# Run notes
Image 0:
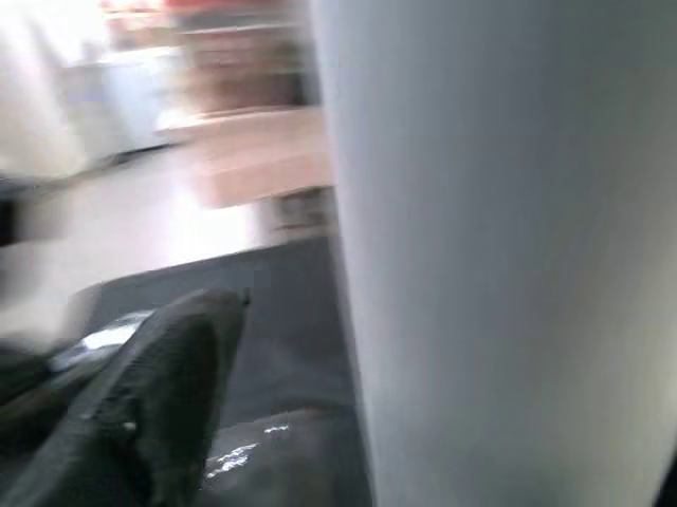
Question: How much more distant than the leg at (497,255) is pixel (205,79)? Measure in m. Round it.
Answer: 0.88 m.

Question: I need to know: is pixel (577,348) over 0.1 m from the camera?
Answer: No.

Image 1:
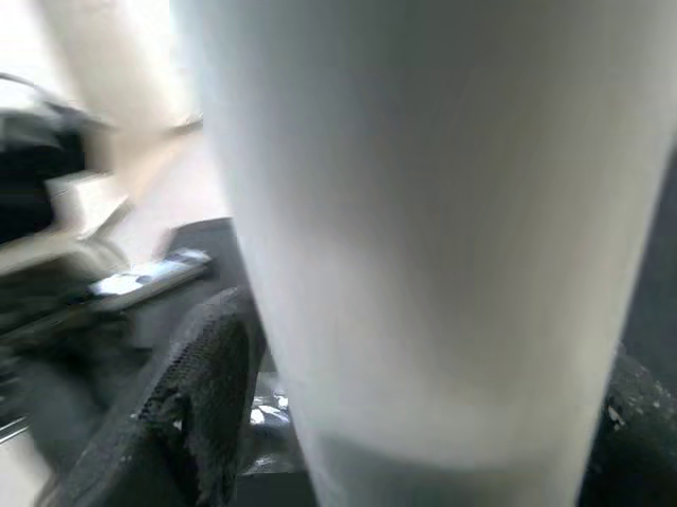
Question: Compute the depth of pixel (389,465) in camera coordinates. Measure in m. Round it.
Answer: 0.06 m.

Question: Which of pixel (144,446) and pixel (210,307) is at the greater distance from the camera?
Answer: Pixel (210,307).

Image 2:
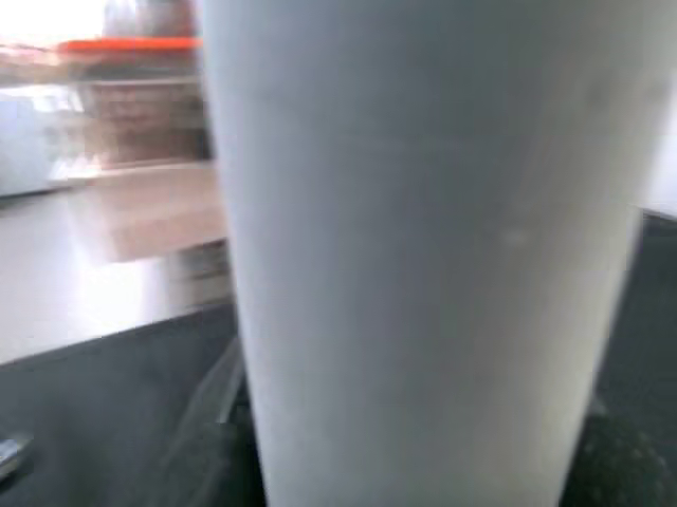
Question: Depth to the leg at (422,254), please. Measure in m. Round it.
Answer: 0.04 m.

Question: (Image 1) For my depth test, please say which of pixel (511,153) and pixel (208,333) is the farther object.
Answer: Pixel (208,333).

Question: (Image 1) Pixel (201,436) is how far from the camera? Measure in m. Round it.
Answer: 0.06 m.

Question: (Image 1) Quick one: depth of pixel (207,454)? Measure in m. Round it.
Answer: 0.06 m.

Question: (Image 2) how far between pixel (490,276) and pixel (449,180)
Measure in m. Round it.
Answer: 0.01 m.

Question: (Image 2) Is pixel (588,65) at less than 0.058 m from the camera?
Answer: Yes.

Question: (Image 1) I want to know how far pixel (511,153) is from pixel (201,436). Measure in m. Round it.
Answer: 0.06 m.

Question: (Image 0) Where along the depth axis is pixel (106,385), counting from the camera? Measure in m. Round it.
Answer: 0.06 m.

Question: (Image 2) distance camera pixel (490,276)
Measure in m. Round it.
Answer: 0.04 m.

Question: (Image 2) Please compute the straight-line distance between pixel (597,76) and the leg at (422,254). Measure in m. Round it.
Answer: 0.02 m.

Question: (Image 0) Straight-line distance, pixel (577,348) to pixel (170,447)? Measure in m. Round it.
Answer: 0.06 m.

